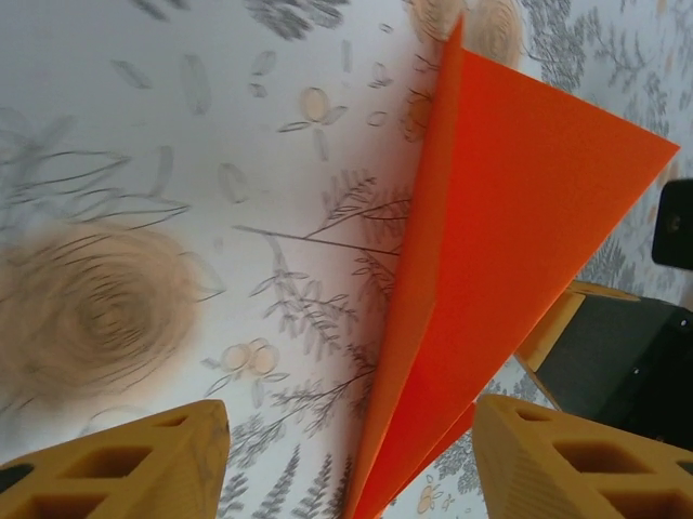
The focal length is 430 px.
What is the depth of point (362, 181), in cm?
14.1
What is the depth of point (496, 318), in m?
0.137
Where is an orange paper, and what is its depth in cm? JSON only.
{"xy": [531, 173], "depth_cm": 13.2}
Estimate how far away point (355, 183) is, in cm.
13.9
